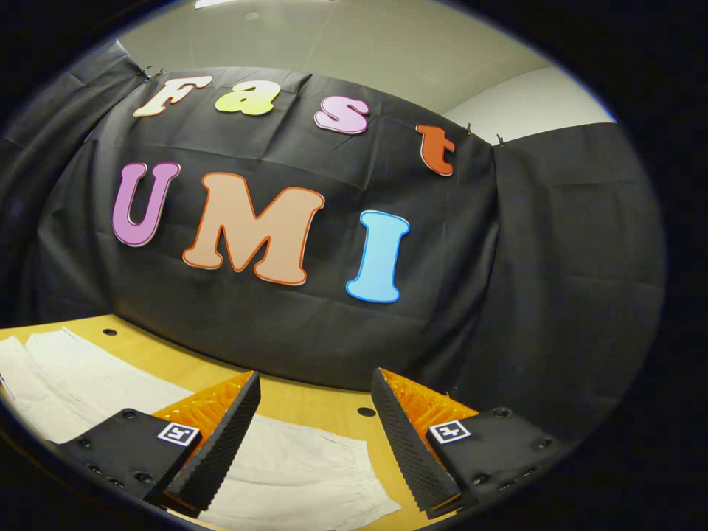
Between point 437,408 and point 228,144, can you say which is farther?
point 228,144

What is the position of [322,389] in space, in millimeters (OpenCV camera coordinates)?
(-80, 422, 613)

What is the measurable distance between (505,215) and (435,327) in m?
0.605

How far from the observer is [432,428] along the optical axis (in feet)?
0.233

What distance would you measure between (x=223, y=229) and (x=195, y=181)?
20.2 cm

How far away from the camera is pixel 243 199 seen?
565 millimetres

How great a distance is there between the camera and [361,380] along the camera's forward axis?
66.5 cm

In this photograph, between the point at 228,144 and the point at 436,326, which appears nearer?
the point at 228,144

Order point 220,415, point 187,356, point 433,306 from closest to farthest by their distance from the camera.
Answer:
1. point 220,415
2. point 187,356
3. point 433,306

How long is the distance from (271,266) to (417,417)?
1.859 ft

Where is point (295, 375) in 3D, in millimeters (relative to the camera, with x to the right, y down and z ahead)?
(-165, 376, 620)

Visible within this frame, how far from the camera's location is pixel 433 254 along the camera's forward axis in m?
0.735

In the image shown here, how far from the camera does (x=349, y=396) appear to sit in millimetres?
612

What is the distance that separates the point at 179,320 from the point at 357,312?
21.25 inches

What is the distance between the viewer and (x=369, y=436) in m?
0.403

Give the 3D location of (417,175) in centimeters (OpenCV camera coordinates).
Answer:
(22.9, -34.8, 73.9)

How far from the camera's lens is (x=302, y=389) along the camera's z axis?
1.918 ft

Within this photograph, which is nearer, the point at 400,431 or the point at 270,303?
the point at 400,431

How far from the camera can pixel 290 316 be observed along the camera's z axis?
1.998 ft

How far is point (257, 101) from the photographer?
570 millimetres

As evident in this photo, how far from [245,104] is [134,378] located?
97.0 cm

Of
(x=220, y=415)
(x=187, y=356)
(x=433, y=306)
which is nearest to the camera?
(x=220, y=415)

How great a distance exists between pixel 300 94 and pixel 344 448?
1161 millimetres
